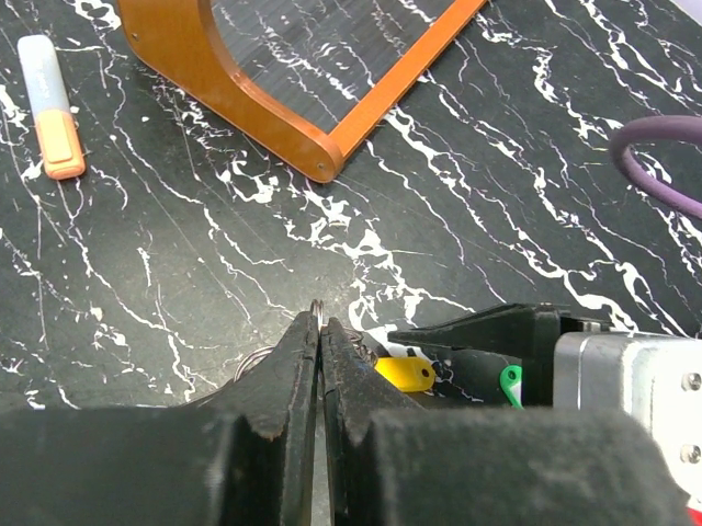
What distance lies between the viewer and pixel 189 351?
0.916ft

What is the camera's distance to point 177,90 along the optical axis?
0.350 metres

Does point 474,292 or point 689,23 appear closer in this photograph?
point 474,292

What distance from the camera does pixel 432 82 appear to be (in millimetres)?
412

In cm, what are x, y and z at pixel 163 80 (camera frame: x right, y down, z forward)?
(-14.1, -13.8, 35.0)

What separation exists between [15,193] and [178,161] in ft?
0.340

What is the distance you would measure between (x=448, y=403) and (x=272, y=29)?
326mm

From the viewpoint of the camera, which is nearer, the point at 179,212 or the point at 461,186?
the point at 179,212

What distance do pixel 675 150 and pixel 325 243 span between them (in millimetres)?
349

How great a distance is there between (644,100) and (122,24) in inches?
18.37

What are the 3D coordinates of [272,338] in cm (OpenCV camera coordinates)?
(-4.9, 4.7, 29.3)

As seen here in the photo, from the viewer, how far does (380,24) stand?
42.5 cm

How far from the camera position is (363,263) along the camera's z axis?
0.329 metres

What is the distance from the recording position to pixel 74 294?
0.276 meters

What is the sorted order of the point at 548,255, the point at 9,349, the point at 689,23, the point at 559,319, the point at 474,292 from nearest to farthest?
the point at 559,319, the point at 9,349, the point at 474,292, the point at 548,255, the point at 689,23

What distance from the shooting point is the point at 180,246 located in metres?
0.303

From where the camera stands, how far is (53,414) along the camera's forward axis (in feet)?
0.106
